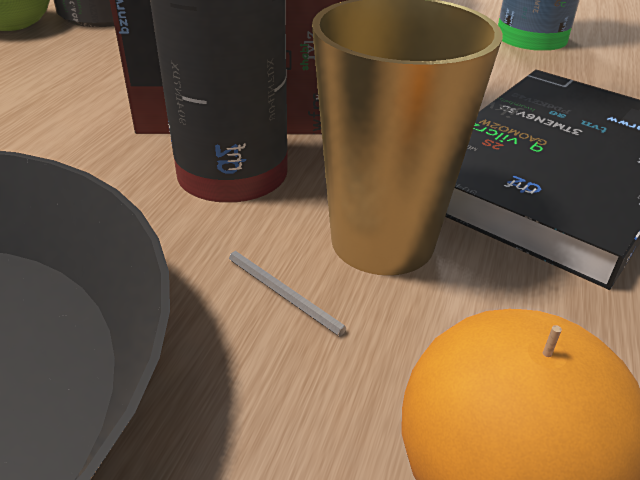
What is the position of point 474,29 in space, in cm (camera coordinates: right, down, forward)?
(6.6, -9.0, 26.1)

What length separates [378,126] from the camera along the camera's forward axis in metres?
0.238

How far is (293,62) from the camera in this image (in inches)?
14.52

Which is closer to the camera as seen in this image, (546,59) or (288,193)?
(288,193)

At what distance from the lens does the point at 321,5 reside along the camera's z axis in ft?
1.142

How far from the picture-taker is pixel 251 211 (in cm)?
33.4

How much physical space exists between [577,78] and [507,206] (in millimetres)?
230

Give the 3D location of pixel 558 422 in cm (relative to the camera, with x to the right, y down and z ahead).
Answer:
(6.2, 4.7, 15.9)

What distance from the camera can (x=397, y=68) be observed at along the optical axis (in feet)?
0.718

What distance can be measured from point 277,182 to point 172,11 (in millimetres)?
109

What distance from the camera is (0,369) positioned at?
242 millimetres

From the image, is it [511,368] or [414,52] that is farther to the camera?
[414,52]

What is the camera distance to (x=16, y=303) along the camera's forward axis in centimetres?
27.1

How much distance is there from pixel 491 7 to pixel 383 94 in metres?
0.441

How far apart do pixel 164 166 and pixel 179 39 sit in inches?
3.91

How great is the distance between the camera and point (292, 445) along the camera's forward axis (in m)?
0.223

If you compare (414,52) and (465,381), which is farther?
(414,52)
